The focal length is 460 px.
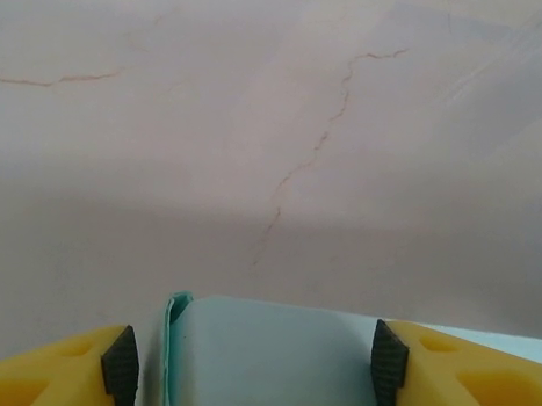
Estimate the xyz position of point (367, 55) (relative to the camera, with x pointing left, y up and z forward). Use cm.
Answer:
(-6.8, 10.5, 32.3)

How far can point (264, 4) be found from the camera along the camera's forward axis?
296mm

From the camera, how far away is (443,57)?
1.209 ft

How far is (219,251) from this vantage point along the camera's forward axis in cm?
20.8

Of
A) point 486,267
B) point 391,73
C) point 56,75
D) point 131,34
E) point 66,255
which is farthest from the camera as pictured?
point 391,73

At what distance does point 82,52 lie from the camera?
0.218 meters

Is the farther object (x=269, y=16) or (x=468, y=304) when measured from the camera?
(x=269, y=16)

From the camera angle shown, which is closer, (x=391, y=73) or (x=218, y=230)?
(x=218, y=230)

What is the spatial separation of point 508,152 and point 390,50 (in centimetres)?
11.9

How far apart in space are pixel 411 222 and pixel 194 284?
5.49 inches

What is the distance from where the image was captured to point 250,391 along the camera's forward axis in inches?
3.15

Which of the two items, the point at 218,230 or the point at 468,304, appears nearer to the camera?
the point at 218,230

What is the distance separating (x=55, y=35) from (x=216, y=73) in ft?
0.279

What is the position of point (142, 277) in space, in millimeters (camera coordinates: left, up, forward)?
(53, -31, 187)

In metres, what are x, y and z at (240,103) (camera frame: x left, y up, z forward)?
(0.017, 0.055, 0.251)

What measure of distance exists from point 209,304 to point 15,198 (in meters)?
0.128

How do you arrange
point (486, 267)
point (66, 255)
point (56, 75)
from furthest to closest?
point (486, 267)
point (56, 75)
point (66, 255)

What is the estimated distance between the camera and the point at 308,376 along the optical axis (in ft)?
0.280

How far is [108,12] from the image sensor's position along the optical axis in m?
0.235

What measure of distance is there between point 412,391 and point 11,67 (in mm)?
207

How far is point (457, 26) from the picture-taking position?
1.322ft

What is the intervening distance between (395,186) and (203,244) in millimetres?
131

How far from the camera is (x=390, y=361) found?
0.086m
